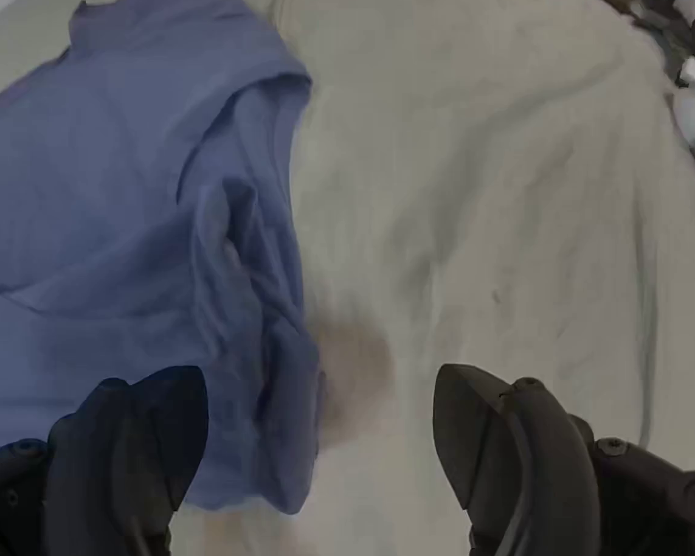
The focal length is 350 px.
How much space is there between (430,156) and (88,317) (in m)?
0.21

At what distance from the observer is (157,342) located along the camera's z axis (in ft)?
0.59

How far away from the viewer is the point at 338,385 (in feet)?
0.50

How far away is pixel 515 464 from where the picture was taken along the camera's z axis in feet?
0.25

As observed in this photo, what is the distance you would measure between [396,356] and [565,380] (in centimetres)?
9.0

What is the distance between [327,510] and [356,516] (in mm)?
13

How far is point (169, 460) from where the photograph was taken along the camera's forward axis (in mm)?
90

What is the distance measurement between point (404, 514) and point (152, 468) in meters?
0.11

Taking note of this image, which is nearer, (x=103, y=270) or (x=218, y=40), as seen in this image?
(x=103, y=270)

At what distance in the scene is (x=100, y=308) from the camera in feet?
0.51

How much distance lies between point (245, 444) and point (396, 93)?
0.22m

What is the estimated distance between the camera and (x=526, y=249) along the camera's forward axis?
17.1 centimetres

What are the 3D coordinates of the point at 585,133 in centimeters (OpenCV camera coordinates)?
(17.5, -9.6, 19.7)

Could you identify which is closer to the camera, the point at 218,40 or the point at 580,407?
the point at 580,407

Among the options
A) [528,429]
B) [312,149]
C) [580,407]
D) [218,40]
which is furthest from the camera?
[218,40]

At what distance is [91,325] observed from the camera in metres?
0.15

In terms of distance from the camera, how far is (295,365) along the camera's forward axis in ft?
0.51

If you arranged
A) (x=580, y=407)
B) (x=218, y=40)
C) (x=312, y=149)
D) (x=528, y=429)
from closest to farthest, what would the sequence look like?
(x=528, y=429) < (x=580, y=407) < (x=312, y=149) < (x=218, y=40)

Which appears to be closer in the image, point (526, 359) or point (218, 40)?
point (526, 359)

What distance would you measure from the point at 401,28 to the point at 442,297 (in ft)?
0.72

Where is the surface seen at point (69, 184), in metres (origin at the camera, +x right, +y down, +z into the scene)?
(-0.218, -0.066, 0.204)

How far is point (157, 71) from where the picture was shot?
20.8cm

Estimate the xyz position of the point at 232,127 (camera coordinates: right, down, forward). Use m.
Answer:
(-0.073, -0.095, 0.196)
